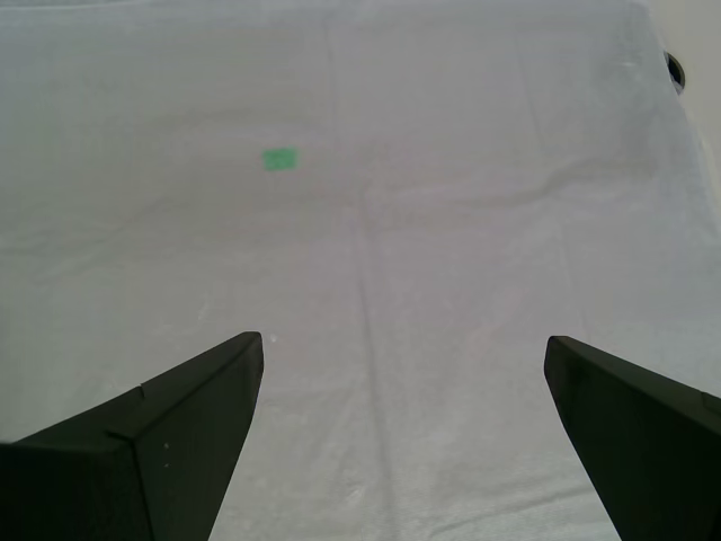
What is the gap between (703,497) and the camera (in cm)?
6.3

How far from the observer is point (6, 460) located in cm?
3.9

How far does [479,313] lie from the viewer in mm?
341

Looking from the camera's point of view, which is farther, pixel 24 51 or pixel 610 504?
pixel 24 51

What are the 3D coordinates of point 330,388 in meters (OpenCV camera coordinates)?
(-0.027, 0.085, 0.320)

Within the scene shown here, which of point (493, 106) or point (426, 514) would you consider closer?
point (426, 514)

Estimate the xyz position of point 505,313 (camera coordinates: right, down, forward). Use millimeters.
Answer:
(108, 33, 342)

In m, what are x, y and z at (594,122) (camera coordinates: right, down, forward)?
(0.205, -0.136, 0.392)

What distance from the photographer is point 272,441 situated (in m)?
0.309

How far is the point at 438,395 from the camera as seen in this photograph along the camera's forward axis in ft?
1.060

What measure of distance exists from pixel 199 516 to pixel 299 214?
0.293 metres

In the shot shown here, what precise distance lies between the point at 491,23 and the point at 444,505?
42.3cm

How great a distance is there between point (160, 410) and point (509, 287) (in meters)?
0.317

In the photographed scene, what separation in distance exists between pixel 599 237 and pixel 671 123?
14.0 cm

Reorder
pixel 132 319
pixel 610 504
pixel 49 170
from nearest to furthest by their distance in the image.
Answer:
pixel 610 504 < pixel 132 319 < pixel 49 170

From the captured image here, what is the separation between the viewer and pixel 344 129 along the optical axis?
0.376m

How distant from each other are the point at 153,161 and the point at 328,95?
0.159 m

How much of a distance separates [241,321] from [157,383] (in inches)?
10.29

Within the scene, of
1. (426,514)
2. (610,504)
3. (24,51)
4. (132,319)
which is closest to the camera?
(610,504)

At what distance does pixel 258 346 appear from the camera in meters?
0.104

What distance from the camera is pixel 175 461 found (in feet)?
0.219

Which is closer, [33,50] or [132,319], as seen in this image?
[132,319]

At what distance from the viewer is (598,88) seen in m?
0.401
